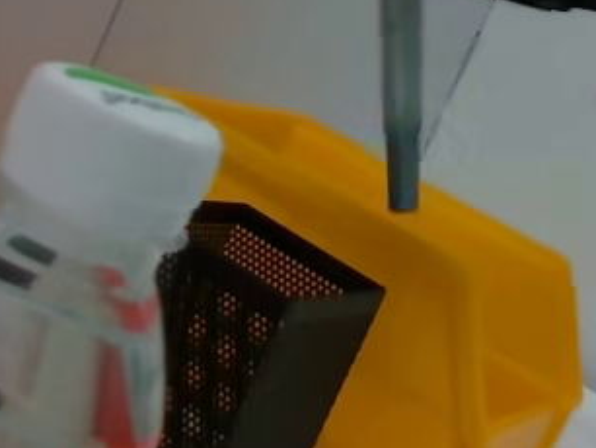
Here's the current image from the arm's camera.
(1) Tell me the distance between the camera and the holder at column 242, row 411.
Solution: Along the camera's viewing axis, the holder at column 242, row 411 is 15.2 inches out.
(2) Please determine whether pixel column 129, row 223 is closer to the camera than pixel column 168, row 41.
Solution: yep
(3) distance from the holder at column 242, row 411 to pixel column 166, row 380?
Solution: The Euclidean distance from the holder at column 242, row 411 to pixel column 166, row 380 measures 1.2 inches.
(4) Say the depth of pixel column 579, row 123.
Solution: In this image, the depth of pixel column 579, row 123 is roughly 35.5 inches.
(5) Camera-to-pixel column 166, row 380 range?
Solution: Looking through the camera, pixel column 166, row 380 is about 15.7 inches away.
(6) Are the camera and pixel column 92, row 117 separated by more than 4 inches?
Solution: yep
(7) Would you say pixel column 429, row 226 or pixel column 300, row 269 is farther from the camera?
Solution: Comparing how far pixel column 429, row 226 and pixel column 300, row 269 are from the camera, the farther is pixel column 429, row 226.
